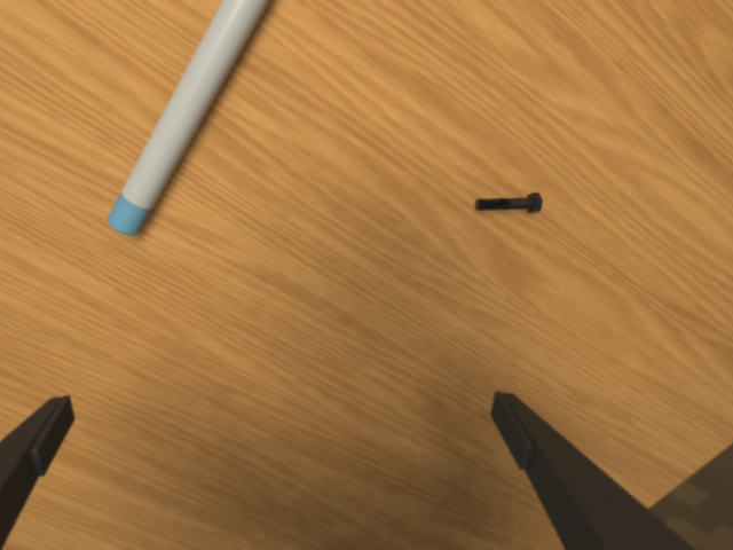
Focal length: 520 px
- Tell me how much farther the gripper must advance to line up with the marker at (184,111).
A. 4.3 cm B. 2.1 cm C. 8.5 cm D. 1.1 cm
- C.
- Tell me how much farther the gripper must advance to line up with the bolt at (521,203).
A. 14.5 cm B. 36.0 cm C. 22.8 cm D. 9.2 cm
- D.
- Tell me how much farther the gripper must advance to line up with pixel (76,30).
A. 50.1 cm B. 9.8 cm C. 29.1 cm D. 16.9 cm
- B.
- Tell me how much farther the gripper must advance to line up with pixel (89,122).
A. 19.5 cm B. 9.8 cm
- B.
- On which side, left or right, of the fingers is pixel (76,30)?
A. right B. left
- B.
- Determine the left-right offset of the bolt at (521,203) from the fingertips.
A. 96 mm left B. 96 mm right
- B.
